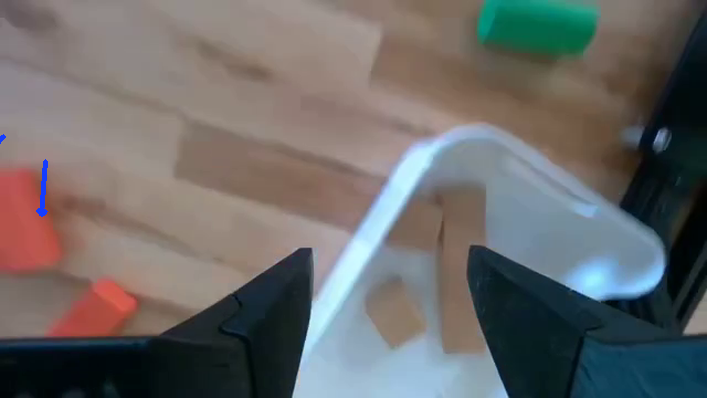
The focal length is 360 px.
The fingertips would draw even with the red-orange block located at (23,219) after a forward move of 99 mm.
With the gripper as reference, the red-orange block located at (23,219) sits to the left.
